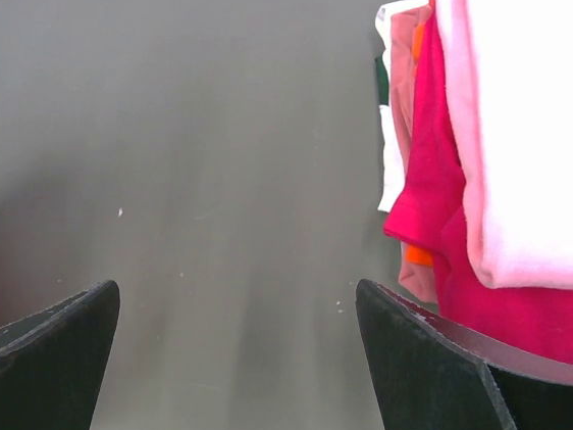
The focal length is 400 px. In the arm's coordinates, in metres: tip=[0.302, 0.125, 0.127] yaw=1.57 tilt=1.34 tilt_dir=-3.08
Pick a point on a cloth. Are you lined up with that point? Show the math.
Cloth: pixel (530, 319)
Spot straight below the gripper: (282, 347)
Gap right in the image ≈ 0.112 m
Gap up in the image ≈ -0.007 m (measured in the arm's xy plane; from this camera angle, the point appears above the landing spot)
Image right, in the arm's axes = (cos(yaw), sin(yaw)) = (cos(1.57), sin(1.57)) = (0.001, 1.000)
Image up, in the arm's axes = (-sin(yaw), cos(yaw)) = (-1.000, 0.001)
Move = gap right · image right + gap up · image up = 0.112 · (0.001, 1.000) + (-0.007) · (-1.000, 0.001) = (0.007, 0.112) m
Goal = tip + move = (0.302, 0.125) + (0.007, 0.112) = (0.309, 0.237) m
Length of the move = √(0.007² + 0.112²) = 0.112 m
Lined up (within 0.02 m)? 0.112 ≥ 0.02, so no
